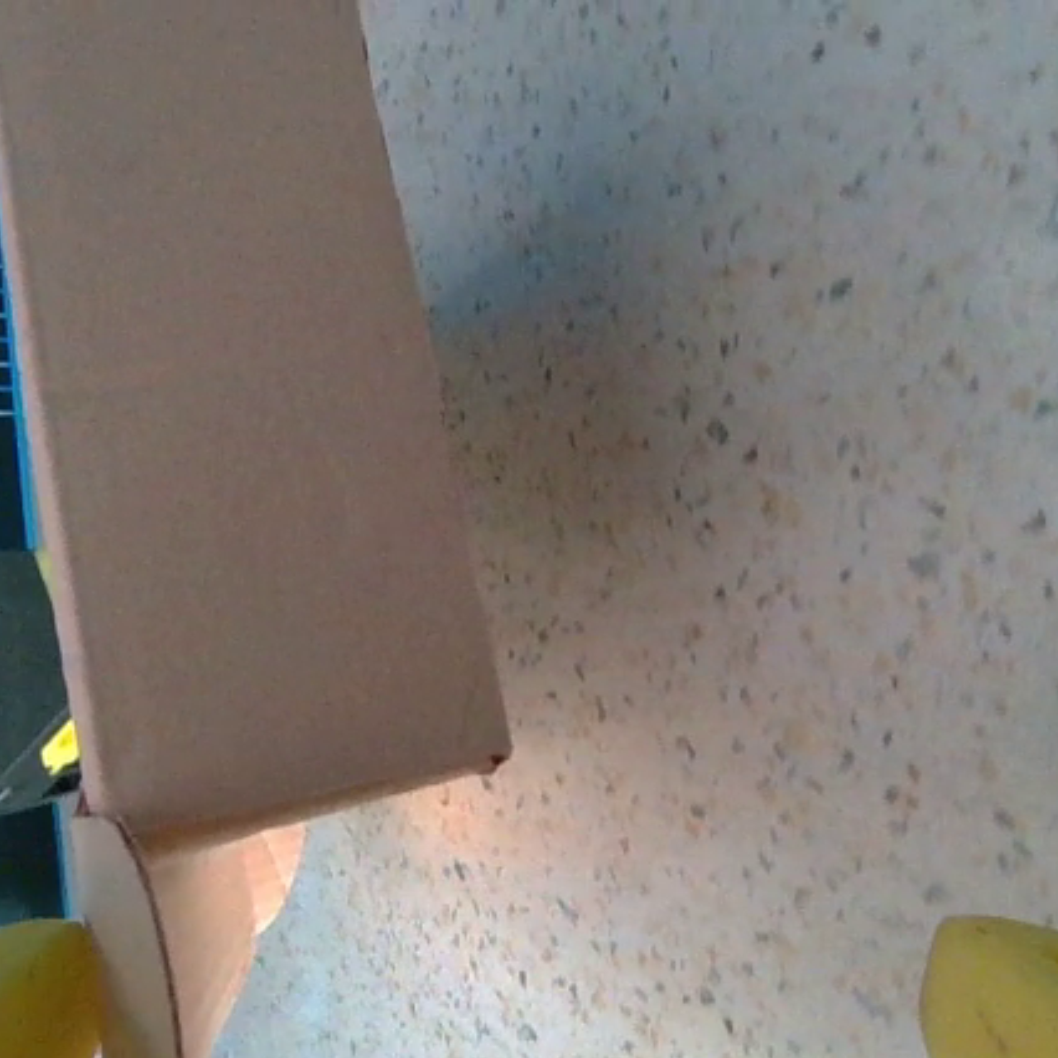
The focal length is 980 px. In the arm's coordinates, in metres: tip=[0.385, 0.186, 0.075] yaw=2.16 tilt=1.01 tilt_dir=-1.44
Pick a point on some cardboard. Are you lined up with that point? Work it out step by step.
Cardboard: pixel (276, 639)
Spot straight below the gripper: (906, 838)
Error right in the picture: about -0.012 m
Error up in the picture: about 0.032 m
Picture right, in the arm's axes = (cos(yaw), sin(yaw)) = (cos(2.16), sin(2.16)) = (-0.556, 0.831)
Picture up, in the arm's axes = (-sin(yaw), cos(yaw)) = (-0.831, -0.556)
Move = error right * picture right + error up * picture up = -0.012 * (-0.556, 0.831) + 0.032 * (-0.831, -0.556) = (-0.020, -0.028) m
Target = tip + move = (0.385, 0.186) + (-0.020, -0.028) = (0.365, 0.158) m
Distance to move = sqrt((-0.020)^2 + (-0.028)^2) = 0.034 m
Lined up (within 0.02 m)? 0.034 >= 0.02, so no
